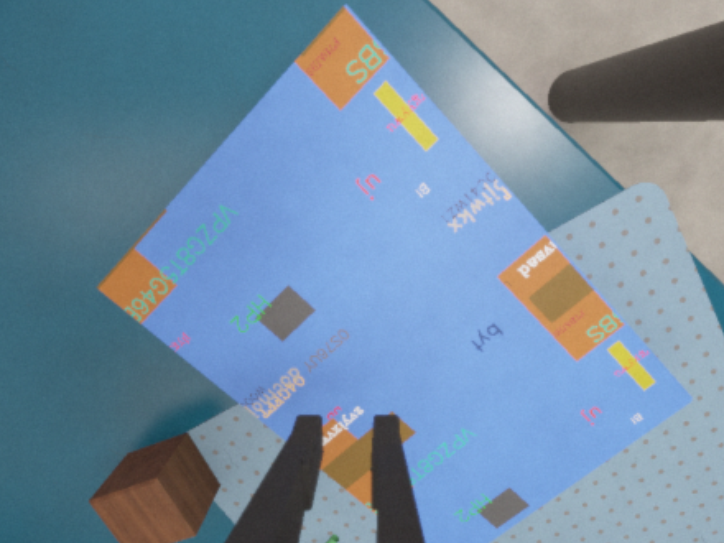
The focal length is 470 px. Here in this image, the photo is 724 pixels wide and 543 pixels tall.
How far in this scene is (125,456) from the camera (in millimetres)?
235

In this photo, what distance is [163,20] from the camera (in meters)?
0.181

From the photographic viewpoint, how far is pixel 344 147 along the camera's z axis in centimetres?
16.4

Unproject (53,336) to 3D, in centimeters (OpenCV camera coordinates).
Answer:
(-13.9, 3.0, 22.4)

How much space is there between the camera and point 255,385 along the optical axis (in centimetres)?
19.4

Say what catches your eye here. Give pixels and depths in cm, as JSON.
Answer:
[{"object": "book", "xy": [392, 300], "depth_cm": 17.9}, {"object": "cube", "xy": [157, 496], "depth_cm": 20.3}]

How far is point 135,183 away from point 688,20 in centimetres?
95.5

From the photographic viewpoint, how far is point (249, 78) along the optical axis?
7.27 inches

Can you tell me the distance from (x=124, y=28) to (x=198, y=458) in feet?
0.611

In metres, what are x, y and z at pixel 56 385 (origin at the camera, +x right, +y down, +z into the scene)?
(-0.142, 0.054, 0.231)

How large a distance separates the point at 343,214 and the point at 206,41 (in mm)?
83

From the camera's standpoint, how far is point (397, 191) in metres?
0.167

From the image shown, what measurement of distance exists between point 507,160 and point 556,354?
79 millimetres

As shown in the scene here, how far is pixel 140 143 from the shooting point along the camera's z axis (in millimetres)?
195

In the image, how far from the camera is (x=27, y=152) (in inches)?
7.86
